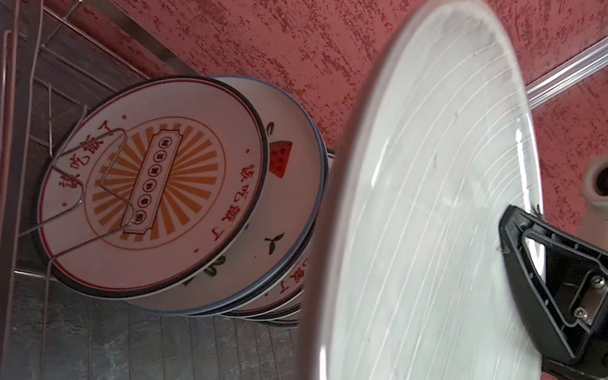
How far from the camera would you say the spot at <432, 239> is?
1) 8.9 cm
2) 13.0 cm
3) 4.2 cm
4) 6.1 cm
2
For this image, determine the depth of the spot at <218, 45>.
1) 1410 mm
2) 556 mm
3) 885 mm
2
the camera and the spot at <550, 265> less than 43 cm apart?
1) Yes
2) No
1
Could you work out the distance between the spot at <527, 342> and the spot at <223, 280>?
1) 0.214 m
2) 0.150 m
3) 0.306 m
1
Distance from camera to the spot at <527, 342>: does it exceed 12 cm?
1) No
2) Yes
2
